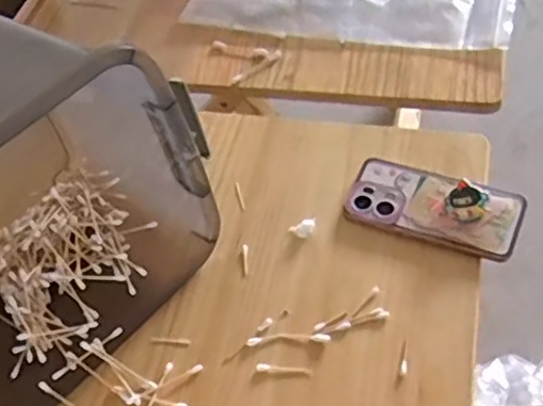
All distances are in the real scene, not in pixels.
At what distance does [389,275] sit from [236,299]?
0.145 m

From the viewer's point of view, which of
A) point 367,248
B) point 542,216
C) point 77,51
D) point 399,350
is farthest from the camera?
point 542,216

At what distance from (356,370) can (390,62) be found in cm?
40.1

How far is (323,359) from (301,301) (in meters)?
0.063

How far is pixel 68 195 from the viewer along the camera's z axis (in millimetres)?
691

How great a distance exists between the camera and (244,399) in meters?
0.564

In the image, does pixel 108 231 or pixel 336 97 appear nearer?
pixel 108 231

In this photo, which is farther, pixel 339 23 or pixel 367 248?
pixel 339 23

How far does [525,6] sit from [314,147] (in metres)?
1.229

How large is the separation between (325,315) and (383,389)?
8.5cm

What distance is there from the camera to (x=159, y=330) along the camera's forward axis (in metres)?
0.614

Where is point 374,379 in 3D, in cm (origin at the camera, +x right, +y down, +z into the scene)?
(8.8, 15.1, 56.5)

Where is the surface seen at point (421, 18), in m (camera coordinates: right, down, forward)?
(0.187, -0.228, 0.857)

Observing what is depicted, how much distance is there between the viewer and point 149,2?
93.2 cm

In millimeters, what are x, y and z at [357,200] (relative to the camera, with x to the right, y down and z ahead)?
(86, -2, 674)

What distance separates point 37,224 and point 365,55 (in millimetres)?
431

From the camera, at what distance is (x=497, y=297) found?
4.029ft

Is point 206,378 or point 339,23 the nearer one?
point 206,378

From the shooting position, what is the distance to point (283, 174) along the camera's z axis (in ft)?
2.371

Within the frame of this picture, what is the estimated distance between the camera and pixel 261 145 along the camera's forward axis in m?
0.750

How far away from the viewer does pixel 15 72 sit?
52.4 centimetres

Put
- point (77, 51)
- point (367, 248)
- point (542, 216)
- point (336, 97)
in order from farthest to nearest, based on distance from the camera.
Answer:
point (542, 216) > point (336, 97) > point (367, 248) > point (77, 51)

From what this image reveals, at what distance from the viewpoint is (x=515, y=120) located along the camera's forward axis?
1508 mm
